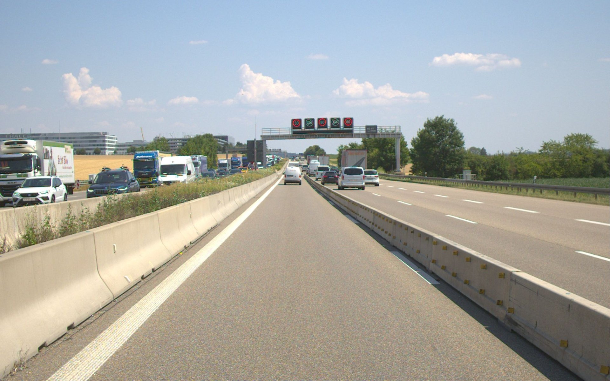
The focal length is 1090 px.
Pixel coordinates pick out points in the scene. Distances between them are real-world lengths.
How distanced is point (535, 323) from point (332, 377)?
2619 millimetres

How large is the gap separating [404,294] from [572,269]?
485cm

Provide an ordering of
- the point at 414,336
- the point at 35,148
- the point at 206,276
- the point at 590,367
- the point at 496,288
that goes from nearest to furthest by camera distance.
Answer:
the point at 590,367 < the point at 414,336 < the point at 496,288 < the point at 206,276 < the point at 35,148

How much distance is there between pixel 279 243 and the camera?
22.8m

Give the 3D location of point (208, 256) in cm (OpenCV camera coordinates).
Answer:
(-165, 121, 1904)

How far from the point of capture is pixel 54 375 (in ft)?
26.3

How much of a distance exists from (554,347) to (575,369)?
69cm

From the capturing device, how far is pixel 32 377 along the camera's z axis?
26.1 feet

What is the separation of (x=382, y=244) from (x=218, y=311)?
36.9ft

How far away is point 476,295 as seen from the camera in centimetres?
1292

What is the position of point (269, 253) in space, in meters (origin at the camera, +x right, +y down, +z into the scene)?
(-0.61, 1.22, 19.87)

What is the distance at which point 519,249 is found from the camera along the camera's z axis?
69.9 feet

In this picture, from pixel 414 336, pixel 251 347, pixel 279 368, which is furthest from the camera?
pixel 414 336

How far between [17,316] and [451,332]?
4.03 m

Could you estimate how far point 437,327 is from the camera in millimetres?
10641

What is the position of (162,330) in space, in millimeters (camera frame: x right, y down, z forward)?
(-1338, 1359, 10368)

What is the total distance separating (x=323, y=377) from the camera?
8025 mm

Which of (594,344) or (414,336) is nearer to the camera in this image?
(594,344)

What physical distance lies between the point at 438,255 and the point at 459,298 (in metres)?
3.82

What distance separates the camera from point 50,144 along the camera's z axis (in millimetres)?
62179

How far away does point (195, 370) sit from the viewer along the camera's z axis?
325 inches

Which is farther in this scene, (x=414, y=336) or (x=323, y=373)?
(x=414, y=336)

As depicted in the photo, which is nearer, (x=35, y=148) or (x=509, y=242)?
(x=509, y=242)
